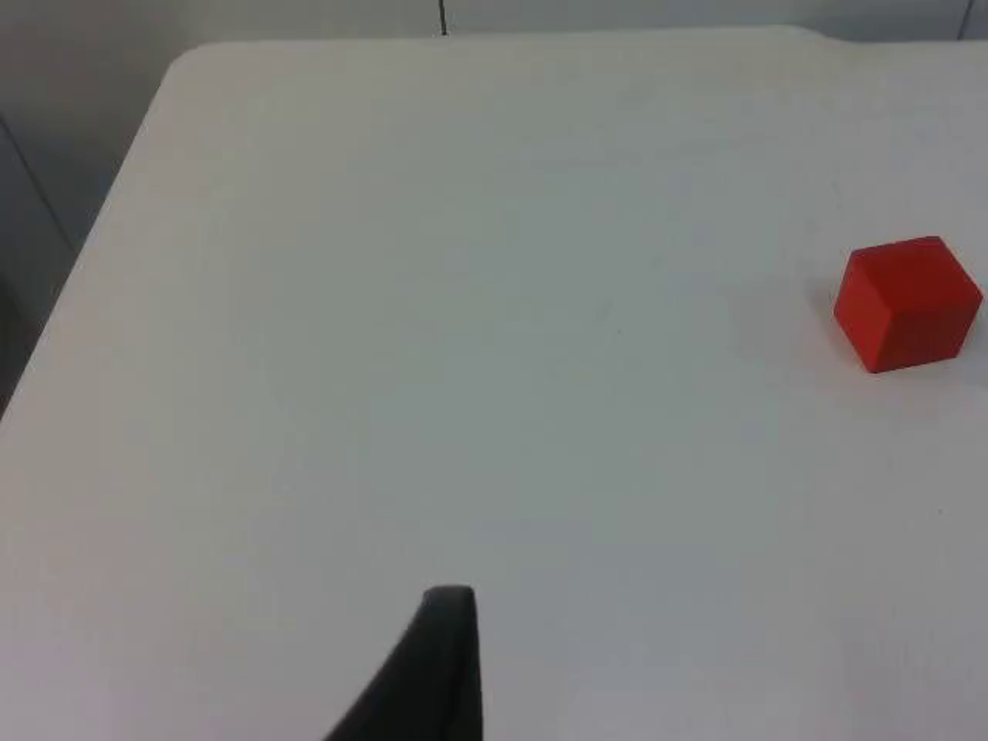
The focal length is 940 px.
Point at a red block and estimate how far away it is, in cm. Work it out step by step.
Location: (906, 301)
Edge pixels: (895, 242), (919, 363)
Size in the image = √((919 - 895)² + (363 - 242)²) = 123 px
Real size ≈ 6.5 cm
Depth = focal length × real size / size in the image = 940 × 6.5 / 123 = 49.7 cm
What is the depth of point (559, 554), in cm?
44.6
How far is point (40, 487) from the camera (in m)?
0.487
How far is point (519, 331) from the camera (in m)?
0.546
